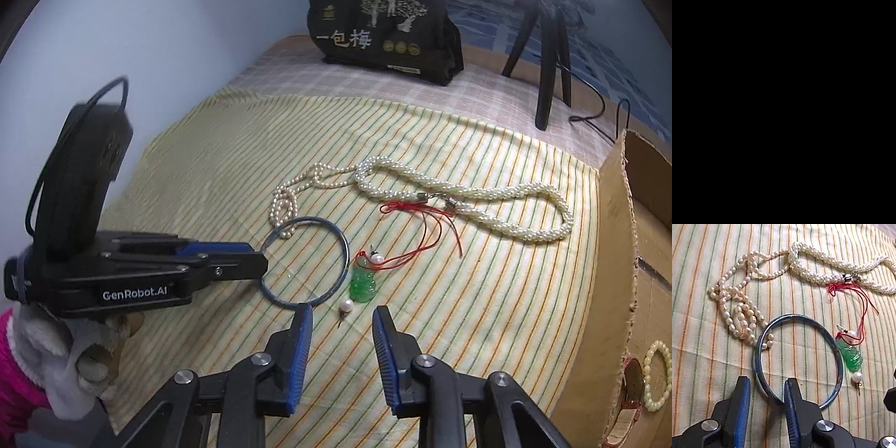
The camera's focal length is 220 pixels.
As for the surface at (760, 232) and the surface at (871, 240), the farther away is the surface at (871, 240).
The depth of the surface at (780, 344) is 14.8 cm.
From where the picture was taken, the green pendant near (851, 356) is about 17.3 cm away.
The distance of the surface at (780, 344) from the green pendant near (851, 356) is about 6.3 cm.
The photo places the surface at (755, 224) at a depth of 17.4 cm.
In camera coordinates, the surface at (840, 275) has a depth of 19.5 cm.
